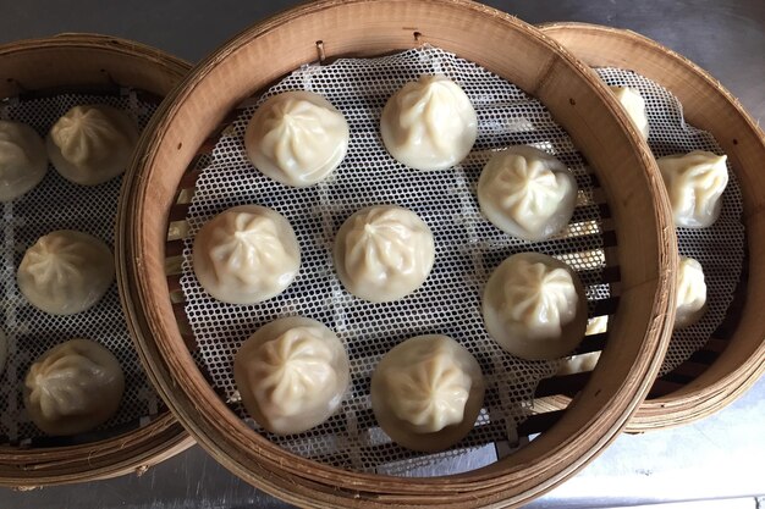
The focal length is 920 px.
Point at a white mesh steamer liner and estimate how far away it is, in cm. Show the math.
Position in the image: (405, 191)
Opposite edges: (269, 436), (515, 88)
Size in pixels = sqrt((515 - 269)^2 + (436 - 88)^2) = 426 px
Actual size ≈ 19.5 cm
Distance = focal length * actual size / size in pixels = 920 * 19.5 / 426 = 42.1 cm
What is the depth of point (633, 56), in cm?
50.7
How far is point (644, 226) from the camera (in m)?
0.39
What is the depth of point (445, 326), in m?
0.41
